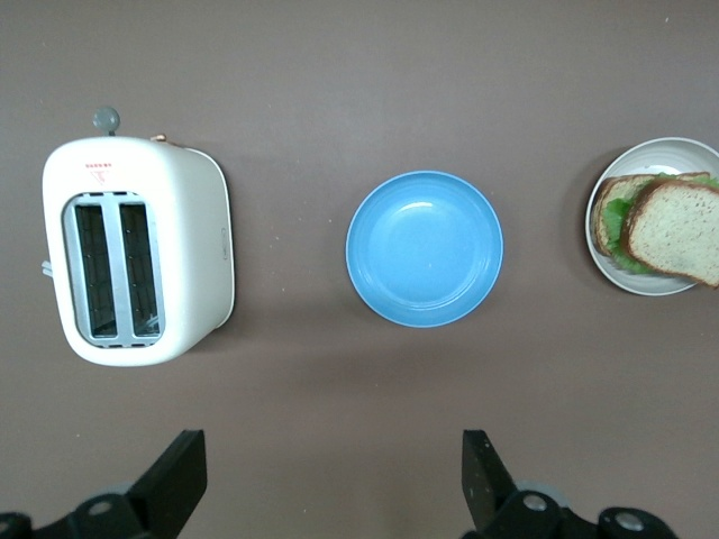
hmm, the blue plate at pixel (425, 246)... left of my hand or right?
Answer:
Right
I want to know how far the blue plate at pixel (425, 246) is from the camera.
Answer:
22.3 in
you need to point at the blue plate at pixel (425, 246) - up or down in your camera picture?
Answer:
Up
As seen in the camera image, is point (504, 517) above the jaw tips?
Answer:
No
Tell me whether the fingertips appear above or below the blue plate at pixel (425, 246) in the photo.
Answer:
Below
